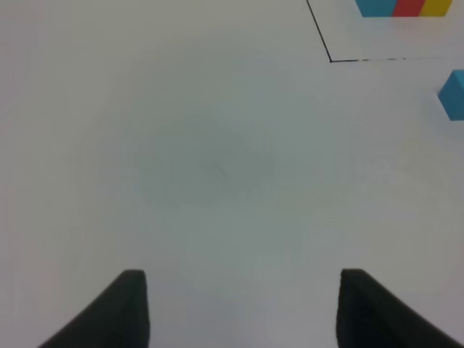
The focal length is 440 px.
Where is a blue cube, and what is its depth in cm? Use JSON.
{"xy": [454, 95], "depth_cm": 49.6}
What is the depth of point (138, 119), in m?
0.467
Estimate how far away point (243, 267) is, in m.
0.379
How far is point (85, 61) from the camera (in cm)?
51.3
